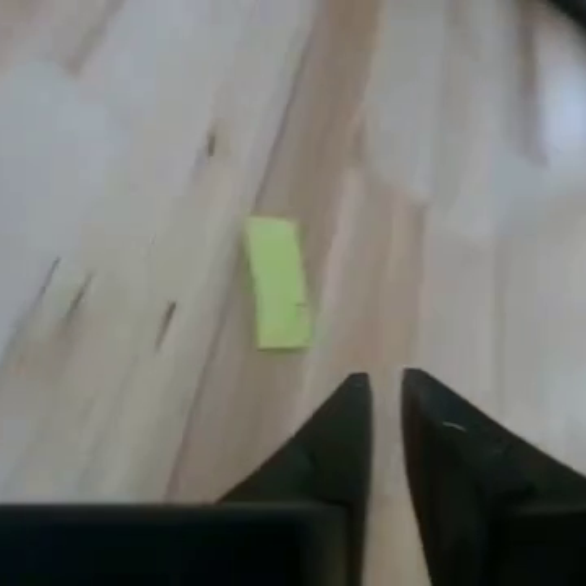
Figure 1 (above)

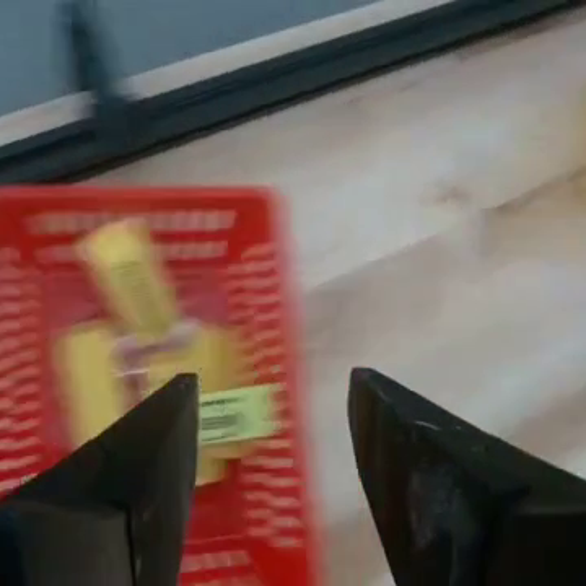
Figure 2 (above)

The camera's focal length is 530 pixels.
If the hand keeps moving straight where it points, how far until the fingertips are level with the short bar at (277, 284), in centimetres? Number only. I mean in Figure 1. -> 8.4
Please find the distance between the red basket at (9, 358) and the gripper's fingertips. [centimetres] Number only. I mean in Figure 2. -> 13.0
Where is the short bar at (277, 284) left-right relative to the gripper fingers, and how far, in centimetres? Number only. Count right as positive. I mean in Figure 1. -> -3.4
